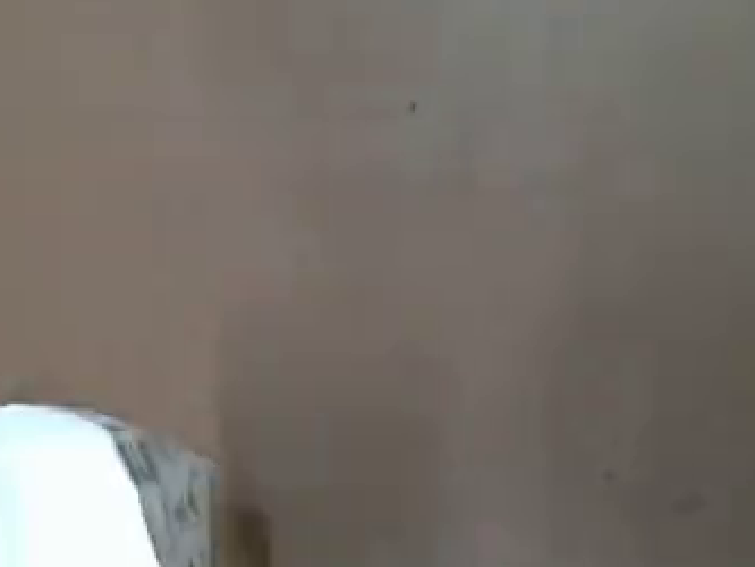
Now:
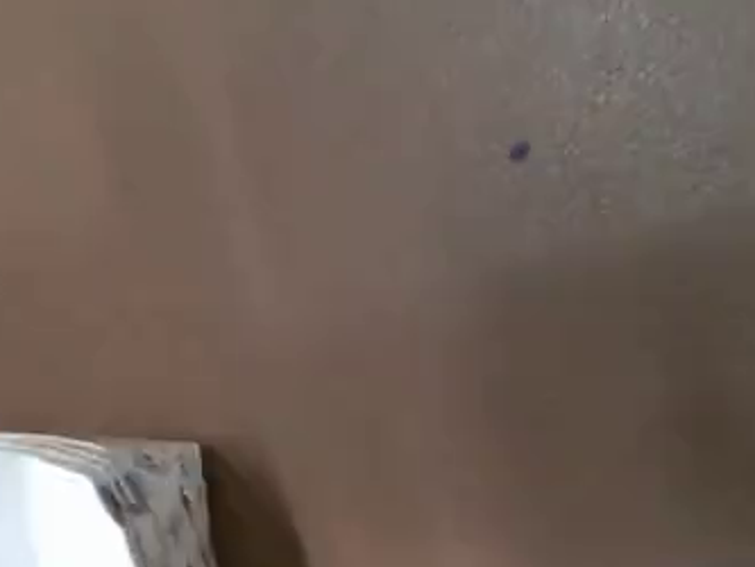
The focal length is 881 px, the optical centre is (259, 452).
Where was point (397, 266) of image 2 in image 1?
[336, 158]
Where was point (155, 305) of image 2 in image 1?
[188, 139]
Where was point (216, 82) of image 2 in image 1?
[259, 21]
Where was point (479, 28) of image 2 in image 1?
[409, 47]
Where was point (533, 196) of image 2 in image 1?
[413, 143]
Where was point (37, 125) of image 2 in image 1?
[134, 3]
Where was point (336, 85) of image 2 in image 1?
[328, 49]
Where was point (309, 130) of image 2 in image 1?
[306, 68]
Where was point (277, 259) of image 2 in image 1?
[270, 135]
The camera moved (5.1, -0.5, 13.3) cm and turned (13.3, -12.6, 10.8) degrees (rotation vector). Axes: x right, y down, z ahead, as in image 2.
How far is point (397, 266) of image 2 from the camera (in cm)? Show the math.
Same point in image 1: (336, 158)
Lens distortion: small
Without the rotation = (336, 158) rotated by (-13.3, 12.6, -10.8) degrees = (491, 338)
Parallax in x = 491 - 397 = 94 px
Pixels from centre = 491 - 259 = 232 px
Depth = (focal length × move right - pixels from centre × move ahead) / parallax = (881 × 5.1 - 232 × 13.3) / 94 = (4493.1 - 3085.6) / 94 = 1407.5 / 94 = 15.0 cm
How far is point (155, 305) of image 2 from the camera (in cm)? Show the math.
Same point in image 1: (188, 139)
Lens distortion: small
Without the rotation = (188, 139) rotated by (-13.3, 12.6, -10.8) degrees = (345, 355)
Parallax in x = 345 - 155 = 190 px
Pixels from centre = 345 - 259 = 86 px
Depth = (focal length × move right - pixels from centre × move ahead) / parallax = (881 × 5.1 - 86 × 13.3) / 190 = (4493.1 - 1143.8) / 190 = 3349.3 / 190 = 17.6 cm
